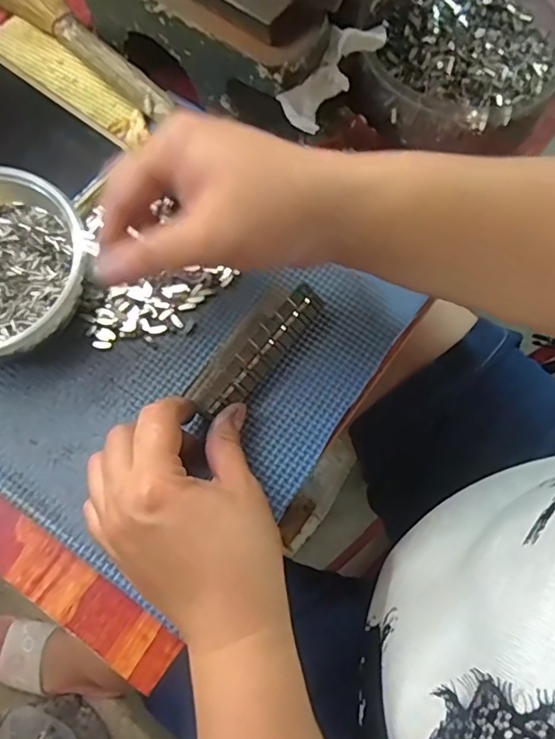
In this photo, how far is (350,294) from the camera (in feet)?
1.121

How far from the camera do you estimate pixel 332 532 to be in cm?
104.4

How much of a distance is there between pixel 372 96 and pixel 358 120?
2.8cm

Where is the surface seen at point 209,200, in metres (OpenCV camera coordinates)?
(-0.028, -0.068, 0.238)

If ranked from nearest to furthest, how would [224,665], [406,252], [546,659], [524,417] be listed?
1. [546,659]
2. [224,665]
3. [406,252]
4. [524,417]

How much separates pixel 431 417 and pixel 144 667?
1.001ft

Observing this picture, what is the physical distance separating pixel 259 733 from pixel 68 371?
221mm

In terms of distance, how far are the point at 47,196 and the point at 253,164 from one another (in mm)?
155

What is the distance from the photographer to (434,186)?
0.255m

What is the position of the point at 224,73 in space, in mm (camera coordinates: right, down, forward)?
(-32, -180, 364)

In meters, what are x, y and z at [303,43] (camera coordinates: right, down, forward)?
(0.015, -0.185, 0.340)

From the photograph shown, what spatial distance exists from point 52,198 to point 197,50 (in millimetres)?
129

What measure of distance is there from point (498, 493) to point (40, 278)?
32.3 centimetres

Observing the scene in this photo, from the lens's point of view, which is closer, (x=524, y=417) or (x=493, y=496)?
(x=493, y=496)

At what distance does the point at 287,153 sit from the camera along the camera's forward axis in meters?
0.239

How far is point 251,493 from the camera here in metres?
0.271

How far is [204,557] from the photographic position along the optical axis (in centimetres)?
23.9

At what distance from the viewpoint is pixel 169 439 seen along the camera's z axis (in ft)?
0.851

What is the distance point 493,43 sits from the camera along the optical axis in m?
0.386

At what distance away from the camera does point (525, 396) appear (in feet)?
1.490

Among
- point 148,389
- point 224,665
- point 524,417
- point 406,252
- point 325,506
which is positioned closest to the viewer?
point 224,665

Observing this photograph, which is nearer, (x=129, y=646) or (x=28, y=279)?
(x=129, y=646)
